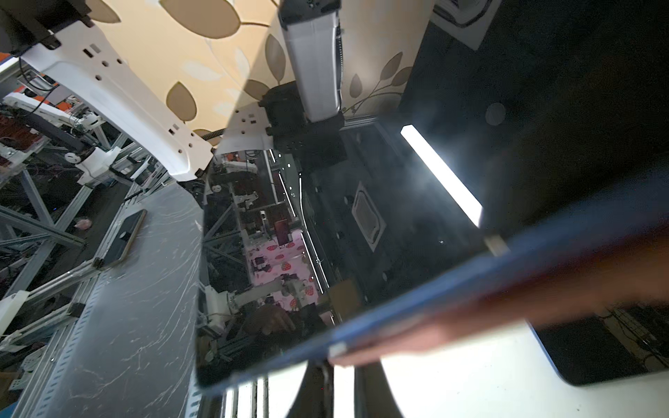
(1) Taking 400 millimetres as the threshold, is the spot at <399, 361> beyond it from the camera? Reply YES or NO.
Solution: NO.
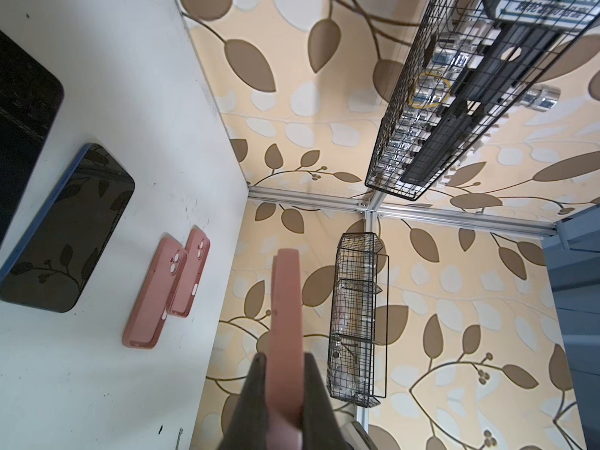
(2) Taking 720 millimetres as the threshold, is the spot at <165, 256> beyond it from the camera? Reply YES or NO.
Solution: NO.
